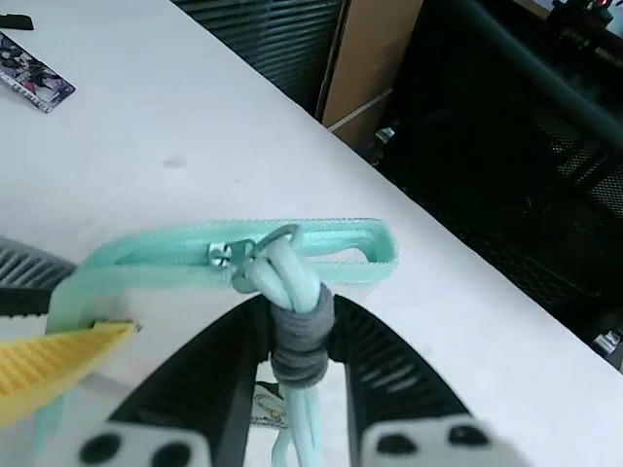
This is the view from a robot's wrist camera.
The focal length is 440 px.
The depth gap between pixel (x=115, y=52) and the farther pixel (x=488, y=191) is 8.1cm.
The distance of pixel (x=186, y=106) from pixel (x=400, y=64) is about 118.1cm.
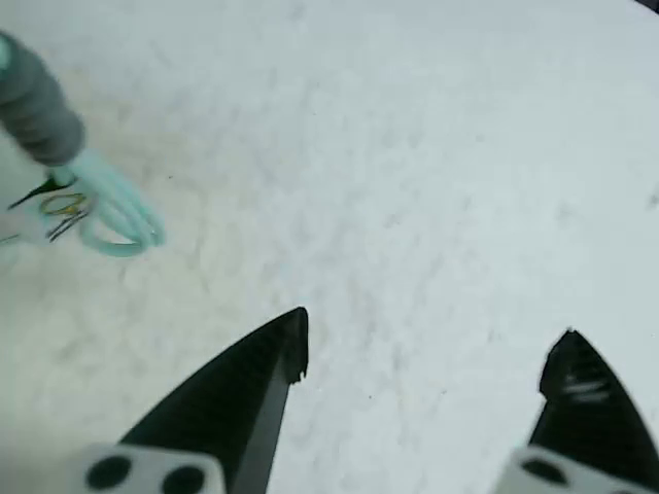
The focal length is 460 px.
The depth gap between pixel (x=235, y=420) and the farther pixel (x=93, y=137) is 18.3cm.
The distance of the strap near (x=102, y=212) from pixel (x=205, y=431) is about 21.9cm.
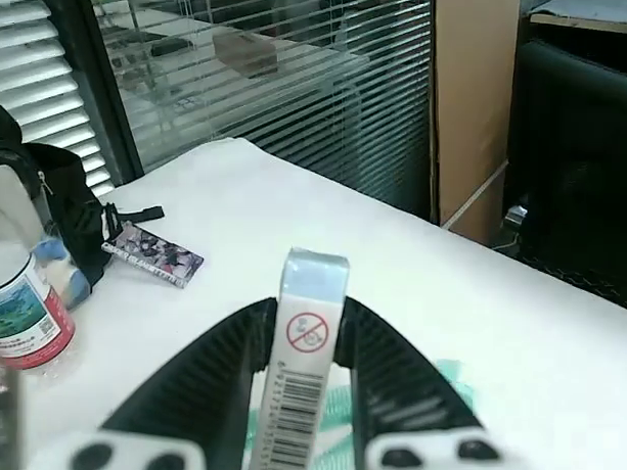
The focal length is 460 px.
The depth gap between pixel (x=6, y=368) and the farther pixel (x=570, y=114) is 6.5cm.
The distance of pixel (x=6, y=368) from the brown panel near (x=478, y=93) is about 118.3cm.
